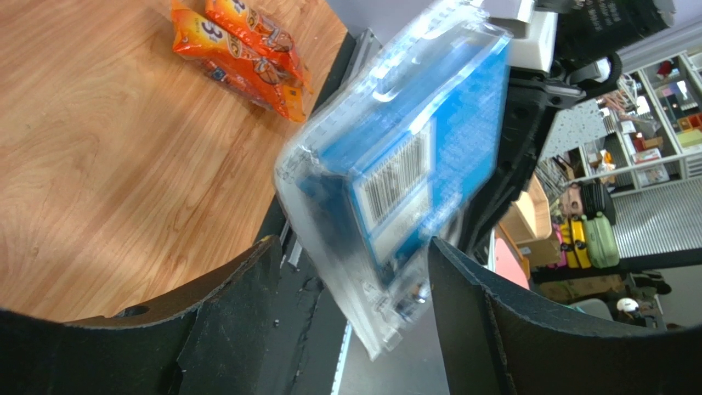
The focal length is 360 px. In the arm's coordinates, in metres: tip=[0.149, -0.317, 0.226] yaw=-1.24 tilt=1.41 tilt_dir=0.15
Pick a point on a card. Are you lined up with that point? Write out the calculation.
Card: at (404, 164)
Where the gripper would land if lowered vertically: (354, 246)
Offset right in the picture ≈ -0.021 m (measured in the arm's xy plane; from this camera angle, the point appears right of the landing spot)
Offset up in the picture ≈ 0.013 m
Picture right, in the arm's axes = (cos(yaw), sin(yaw)) = (cos(-1.24), sin(-1.24)) = (0.325, -0.946)
Picture up, in the arm's axes = (-sin(yaw), cos(yaw)) = (0.946, 0.325)
Move = offset right × picture right + offset up × picture up = -0.021 × (0.325, -0.946) + 0.013 × (0.946, 0.325) = (0.005, 0.024) m
Goal = tip + move = (0.149, -0.317) + (0.005, 0.024) = (0.154, -0.293) m
Length of the move = √(0.005² + 0.024²) = 0.025 m
Lined up (within 0.02 m)? 0.025 ≥ 0.02, so no
